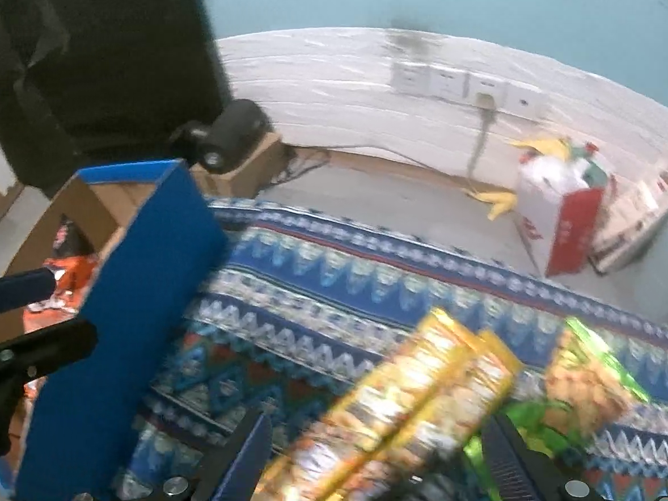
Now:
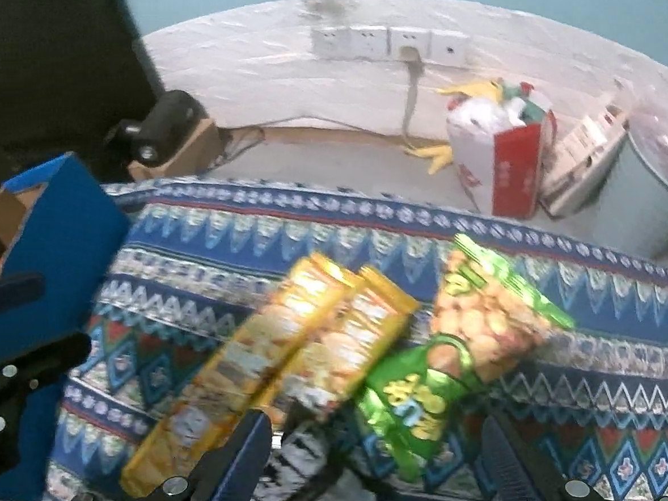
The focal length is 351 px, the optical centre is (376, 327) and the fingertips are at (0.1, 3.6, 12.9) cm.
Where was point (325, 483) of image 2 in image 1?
out of view
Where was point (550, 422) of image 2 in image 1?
[610, 471]
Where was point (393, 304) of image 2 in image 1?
[507, 366]
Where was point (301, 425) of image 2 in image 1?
[438, 468]
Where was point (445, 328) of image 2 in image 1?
[559, 395]
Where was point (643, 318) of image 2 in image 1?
out of view
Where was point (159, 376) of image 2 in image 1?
[269, 406]
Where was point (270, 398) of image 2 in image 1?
[402, 441]
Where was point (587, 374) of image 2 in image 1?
[641, 432]
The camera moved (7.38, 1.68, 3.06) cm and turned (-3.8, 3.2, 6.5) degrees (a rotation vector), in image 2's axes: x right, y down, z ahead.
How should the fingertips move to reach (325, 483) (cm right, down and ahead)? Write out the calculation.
In image 1: out of view, so can't triangulate
Estimated depth ≈ 17.0 cm
Right of the camera ≈ -2.7 cm
Down from the camera ≈ 8.1 cm
Offset = (right, down, depth) − fingertips = (-2.7, 8.1, 17.0) − (0.1, 3.6, 12.9) = (-2.8, 4.5, 4.1) cm
Is that point where the fingertips would close? no
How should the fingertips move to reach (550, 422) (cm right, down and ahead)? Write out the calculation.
In image 1: (610, 471)
Lens distortion: too large to triangulate
Estimated depth ≈ 21.7 cm
Right of the camera ≈ 12.2 cm
Down from the camera ≈ 6.6 cm
Offset = (right, down, depth) − fingertips = (12.2, 6.6, 21.7) − (0.1, 3.6, 12.9) = (12.1, 3.0, 8.8) cm
Is that point where the fingertips would close? no
